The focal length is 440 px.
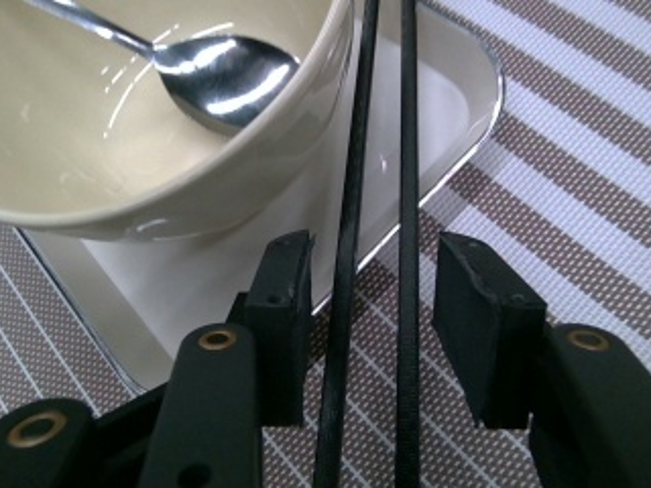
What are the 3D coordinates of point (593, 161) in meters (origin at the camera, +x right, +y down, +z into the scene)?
(0.085, -0.026, 0.138)

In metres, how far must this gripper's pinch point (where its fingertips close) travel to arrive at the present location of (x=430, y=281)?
0.031

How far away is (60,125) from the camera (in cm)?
14.9

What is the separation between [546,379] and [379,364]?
0.070 m

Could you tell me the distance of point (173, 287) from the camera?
6.12 inches

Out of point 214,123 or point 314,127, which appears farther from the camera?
point 214,123

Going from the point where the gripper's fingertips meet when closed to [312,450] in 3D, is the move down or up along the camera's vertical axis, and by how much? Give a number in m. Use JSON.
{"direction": "down", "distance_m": 0.054}

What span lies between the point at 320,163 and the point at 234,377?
106 millimetres

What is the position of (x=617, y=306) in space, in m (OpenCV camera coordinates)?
(0.084, 0.018, 0.125)

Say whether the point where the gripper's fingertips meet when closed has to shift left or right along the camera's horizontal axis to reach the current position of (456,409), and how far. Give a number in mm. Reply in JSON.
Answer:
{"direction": "right", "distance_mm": 26}

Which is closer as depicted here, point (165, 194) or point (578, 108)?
point (165, 194)

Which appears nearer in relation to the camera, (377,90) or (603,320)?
(603,320)

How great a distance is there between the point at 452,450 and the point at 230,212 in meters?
0.090

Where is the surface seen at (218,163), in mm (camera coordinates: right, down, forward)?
(-21, -16, 87)

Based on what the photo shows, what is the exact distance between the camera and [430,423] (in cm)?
12.6

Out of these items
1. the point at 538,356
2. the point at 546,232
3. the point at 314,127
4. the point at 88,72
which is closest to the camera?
the point at 538,356

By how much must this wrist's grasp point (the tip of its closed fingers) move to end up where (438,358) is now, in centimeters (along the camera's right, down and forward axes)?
(2.0, 2.6, 1.3)

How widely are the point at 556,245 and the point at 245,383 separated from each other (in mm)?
111

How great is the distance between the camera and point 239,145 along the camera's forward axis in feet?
0.284

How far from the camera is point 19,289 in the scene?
6.69 inches

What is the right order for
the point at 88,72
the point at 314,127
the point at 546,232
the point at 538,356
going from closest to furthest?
1. the point at 538,356
2. the point at 314,127
3. the point at 546,232
4. the point at 88,72

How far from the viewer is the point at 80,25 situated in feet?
0.448

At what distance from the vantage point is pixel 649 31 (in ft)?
0.481

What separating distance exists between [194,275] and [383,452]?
0.277 ft

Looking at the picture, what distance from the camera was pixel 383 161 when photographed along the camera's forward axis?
0.152m

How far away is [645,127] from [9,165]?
19.1cm

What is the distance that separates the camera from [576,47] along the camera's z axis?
0.150 m
